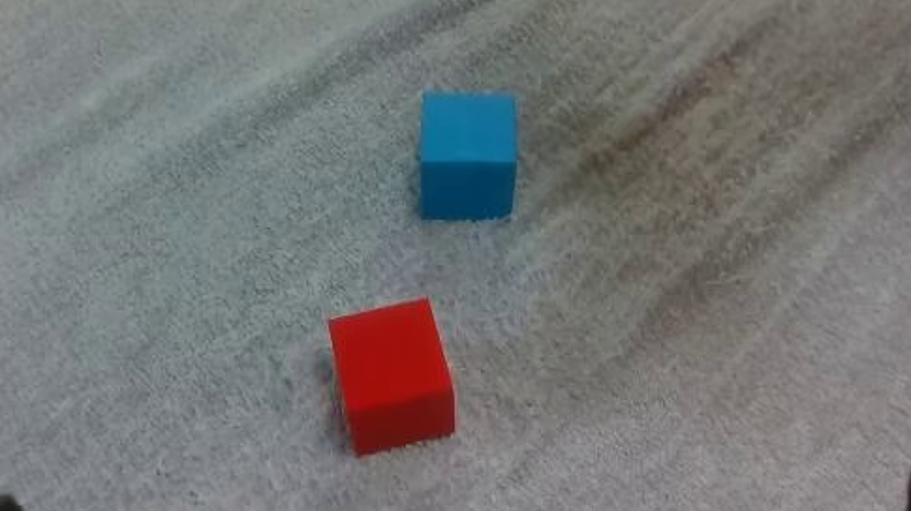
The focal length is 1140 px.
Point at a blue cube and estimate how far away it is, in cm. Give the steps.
Location: (468, 153)
Endpoints: (468, 92), (468, 218)
Span in the image = 218 - 92 = 126 px
Real span ≈ 5.1 cm
Depth = focal length · real span / span in the image = 1140 · 5.1 / 126 = 46.1 cm
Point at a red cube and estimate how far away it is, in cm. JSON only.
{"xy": [393, 374], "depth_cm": 39.1}
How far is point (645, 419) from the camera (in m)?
0.418
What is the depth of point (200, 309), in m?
0.451
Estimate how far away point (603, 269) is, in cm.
45.6
